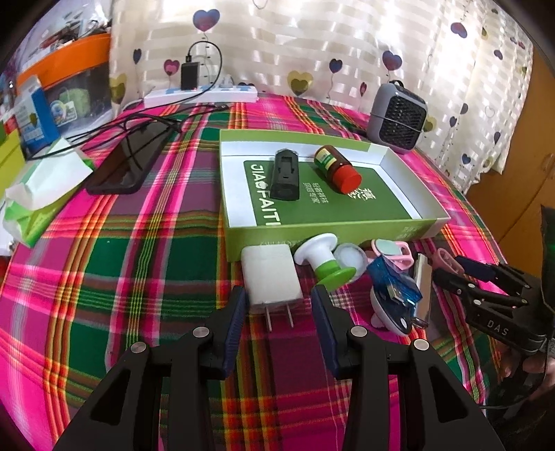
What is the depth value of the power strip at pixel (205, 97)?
The power strip at pixel (205, 97) sits about 362 mm away.

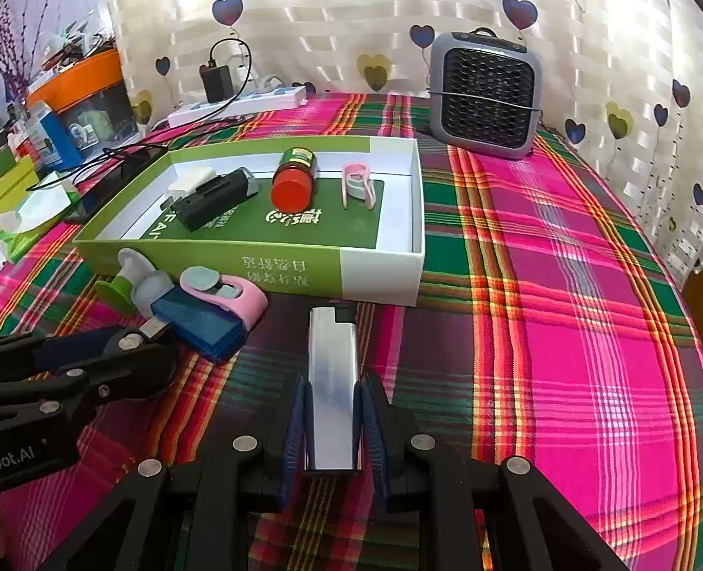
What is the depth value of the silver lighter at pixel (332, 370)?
The silver lighter at pixel (332, 370) sits about 124 mm away.

